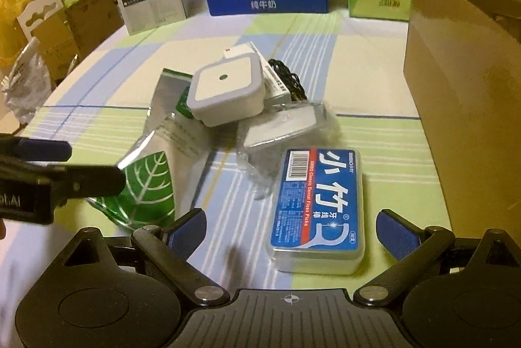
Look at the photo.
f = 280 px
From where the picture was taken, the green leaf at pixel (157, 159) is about 7.5 inches away.
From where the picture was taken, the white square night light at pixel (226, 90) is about 8.5 inches away.
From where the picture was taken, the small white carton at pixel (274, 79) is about 10.4 inches away.
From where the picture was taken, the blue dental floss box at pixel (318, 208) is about 6.3 inches away.
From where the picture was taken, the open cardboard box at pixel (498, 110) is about 4.2 inches away.
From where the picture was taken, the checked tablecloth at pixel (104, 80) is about 14.7 inches away.
